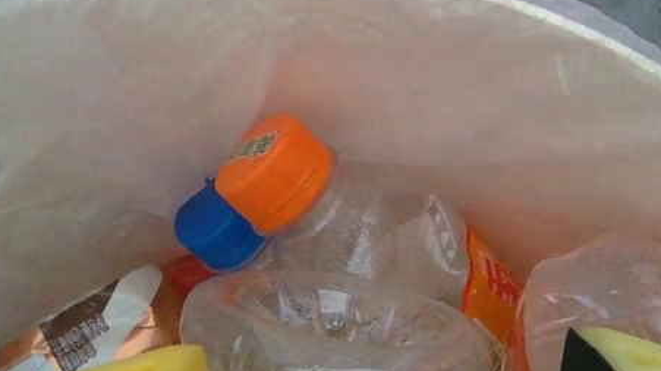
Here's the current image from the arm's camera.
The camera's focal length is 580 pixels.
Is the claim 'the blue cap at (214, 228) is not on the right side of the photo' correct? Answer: yes
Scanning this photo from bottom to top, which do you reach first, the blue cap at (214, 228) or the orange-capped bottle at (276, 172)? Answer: the blue cap
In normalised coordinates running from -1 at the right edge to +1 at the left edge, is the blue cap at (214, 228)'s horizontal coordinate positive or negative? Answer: positive
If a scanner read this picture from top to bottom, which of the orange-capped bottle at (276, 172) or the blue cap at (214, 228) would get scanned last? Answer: the blue cap
